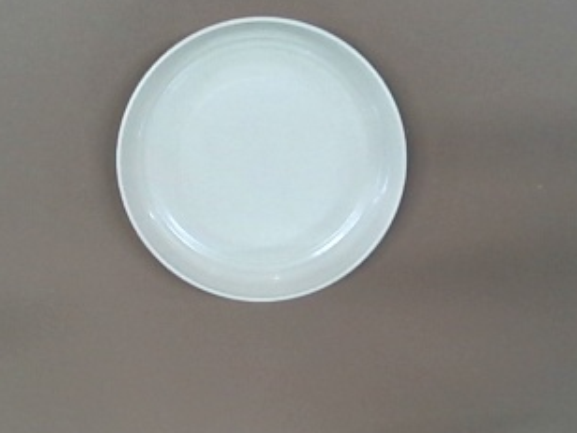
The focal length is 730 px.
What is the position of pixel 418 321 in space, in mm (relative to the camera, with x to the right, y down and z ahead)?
(101, 82, 564)

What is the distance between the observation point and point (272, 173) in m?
0.522

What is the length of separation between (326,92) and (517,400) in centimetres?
29.7

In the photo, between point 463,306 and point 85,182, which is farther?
point 463,306

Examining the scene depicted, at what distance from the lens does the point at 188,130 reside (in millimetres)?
508

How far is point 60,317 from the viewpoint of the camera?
550 millimetres

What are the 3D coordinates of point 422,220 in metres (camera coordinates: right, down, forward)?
(0.098, 0.003, 0.539)

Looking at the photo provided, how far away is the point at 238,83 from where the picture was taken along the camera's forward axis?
501mm

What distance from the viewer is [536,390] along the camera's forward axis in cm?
58.6

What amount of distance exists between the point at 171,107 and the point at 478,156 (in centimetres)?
22.0

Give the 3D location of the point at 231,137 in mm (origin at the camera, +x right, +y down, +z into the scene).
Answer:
(-40, -55, 513)

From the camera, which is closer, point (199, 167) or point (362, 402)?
point (199, 167)

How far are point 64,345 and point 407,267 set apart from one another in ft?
0.893

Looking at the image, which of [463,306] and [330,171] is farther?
[463,306]

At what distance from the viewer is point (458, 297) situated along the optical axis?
1.834 feet

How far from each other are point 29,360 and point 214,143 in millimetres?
229

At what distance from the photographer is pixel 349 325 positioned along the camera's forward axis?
56.2 centimetres

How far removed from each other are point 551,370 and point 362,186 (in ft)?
0.732

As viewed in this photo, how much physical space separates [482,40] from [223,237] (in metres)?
0.226

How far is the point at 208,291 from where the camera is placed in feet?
1.741

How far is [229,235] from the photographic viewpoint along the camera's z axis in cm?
53.4
